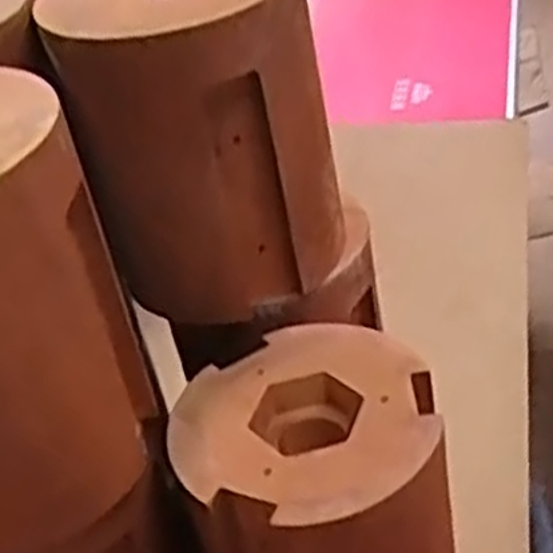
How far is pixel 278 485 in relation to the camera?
255 mm

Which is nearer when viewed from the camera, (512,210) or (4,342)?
(4,342)

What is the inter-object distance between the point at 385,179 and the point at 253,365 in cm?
40.5

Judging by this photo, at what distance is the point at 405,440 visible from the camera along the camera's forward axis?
262 mm

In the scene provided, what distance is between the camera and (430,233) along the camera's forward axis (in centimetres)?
67.0

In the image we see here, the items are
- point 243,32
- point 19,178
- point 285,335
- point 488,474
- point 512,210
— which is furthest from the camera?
point 512,210

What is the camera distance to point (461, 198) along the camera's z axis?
0.66 metres

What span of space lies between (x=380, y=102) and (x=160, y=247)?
709mm

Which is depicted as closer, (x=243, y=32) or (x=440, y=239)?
(x=243, y=32)

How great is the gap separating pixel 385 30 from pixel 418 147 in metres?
0.34

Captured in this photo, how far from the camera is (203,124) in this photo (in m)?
0.27

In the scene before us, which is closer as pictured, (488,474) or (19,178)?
(19,178)

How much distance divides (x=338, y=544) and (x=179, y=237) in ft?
0.35

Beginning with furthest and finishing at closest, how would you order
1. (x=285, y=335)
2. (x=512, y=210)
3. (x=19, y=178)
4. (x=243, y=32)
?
(x=512, y=210) → (x=285, y=335) → (x=243, y=32) → (x=19, y=178)

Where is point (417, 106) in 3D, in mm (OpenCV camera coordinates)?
(120, -145, 821)

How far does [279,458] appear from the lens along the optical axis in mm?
262

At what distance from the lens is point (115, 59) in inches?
10.34

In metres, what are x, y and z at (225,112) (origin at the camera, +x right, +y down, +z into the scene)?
(-0.014, -0.046, 0.277)

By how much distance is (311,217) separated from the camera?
30.9 centimetres

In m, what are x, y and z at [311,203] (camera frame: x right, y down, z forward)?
(0.011, -0.023, 0.307)

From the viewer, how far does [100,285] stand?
260mm

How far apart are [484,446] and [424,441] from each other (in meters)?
0.29
